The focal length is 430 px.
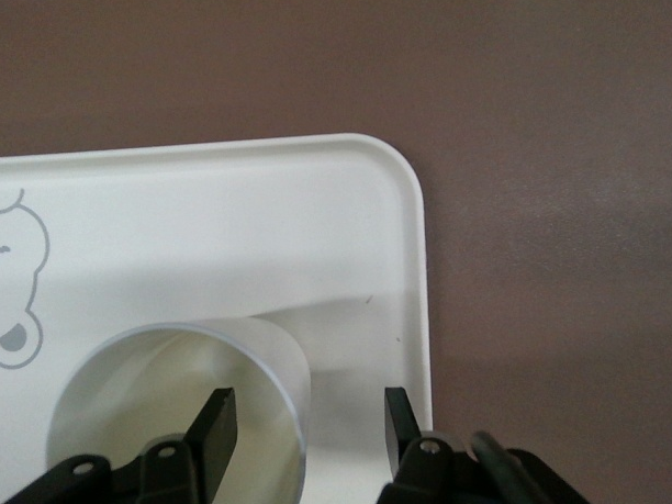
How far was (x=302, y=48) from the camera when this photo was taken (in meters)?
0.206

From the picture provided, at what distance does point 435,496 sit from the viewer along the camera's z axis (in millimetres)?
87

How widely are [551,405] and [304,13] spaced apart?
220 mm

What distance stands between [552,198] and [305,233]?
0.116 meters

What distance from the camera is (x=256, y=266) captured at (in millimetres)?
203

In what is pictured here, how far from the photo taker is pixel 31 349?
215 mm

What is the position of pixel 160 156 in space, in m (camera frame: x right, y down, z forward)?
(-0.085, -0.046, 0.204)

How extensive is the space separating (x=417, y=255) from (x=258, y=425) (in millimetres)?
108

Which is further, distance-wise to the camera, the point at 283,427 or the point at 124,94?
the point at 124,94

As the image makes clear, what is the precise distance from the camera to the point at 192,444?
12.0cm

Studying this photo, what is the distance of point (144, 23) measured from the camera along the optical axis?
212 millimetres

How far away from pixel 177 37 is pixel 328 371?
18.1 centimetres

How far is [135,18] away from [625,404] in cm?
30.0

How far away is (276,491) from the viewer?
5.67 inches

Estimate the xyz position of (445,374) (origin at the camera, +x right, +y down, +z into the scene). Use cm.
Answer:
(5.1, 5.8, 19.9)

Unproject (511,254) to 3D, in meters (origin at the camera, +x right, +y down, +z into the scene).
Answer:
(0.081, 0.001, 0.197)

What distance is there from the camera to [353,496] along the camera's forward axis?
19.8 cm

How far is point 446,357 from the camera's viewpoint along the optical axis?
0.199 m

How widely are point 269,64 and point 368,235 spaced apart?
0.097 metres
